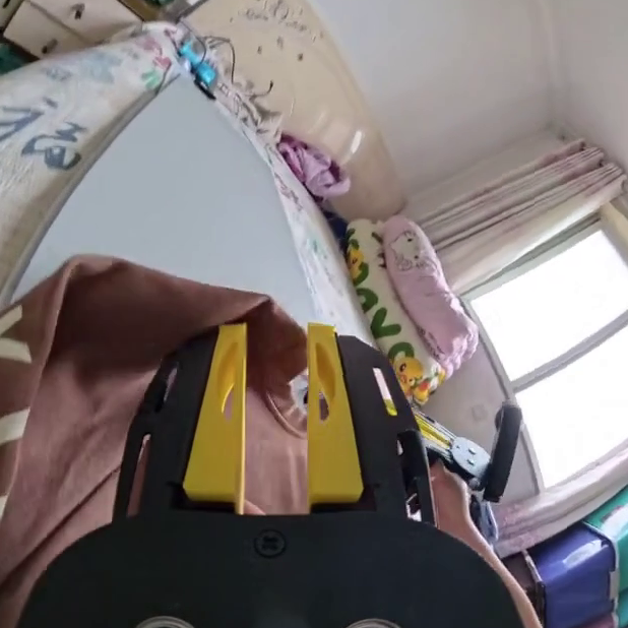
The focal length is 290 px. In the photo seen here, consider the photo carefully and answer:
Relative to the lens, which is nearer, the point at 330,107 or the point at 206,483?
the point at 206,483

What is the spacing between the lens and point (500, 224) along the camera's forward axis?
6.081 ft

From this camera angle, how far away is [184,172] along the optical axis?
14.96 inches

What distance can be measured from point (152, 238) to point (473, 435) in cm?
191.4

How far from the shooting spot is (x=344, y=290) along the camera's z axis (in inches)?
46.16

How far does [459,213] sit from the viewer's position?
2.036m

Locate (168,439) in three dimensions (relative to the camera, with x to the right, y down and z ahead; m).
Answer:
(-0.039, 0.034, 0.066)

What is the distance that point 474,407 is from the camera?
1618mm

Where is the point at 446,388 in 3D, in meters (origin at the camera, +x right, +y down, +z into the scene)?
(0.878, 0.478, 1.742)

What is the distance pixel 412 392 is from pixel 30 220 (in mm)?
1498

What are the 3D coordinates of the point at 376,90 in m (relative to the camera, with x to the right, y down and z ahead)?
(0.454, -1.457, 1.536)

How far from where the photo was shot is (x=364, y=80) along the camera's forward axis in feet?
4.797

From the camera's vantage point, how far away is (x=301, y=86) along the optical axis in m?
1.365

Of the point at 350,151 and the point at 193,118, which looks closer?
the point at 193,118

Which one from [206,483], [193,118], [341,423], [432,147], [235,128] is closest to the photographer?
[206,483]

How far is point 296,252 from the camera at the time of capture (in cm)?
75.9

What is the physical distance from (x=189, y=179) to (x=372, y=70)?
1.774 meters

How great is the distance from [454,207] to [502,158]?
83.9 cm

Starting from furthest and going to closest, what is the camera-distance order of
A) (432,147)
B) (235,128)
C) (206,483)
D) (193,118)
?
(432,147), (235,128), (193,118), (206,483)

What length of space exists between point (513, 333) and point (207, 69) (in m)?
2.416

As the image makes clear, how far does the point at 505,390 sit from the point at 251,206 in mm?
1822

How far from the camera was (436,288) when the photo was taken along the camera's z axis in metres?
1.345

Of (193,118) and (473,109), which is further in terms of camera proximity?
(473,109)
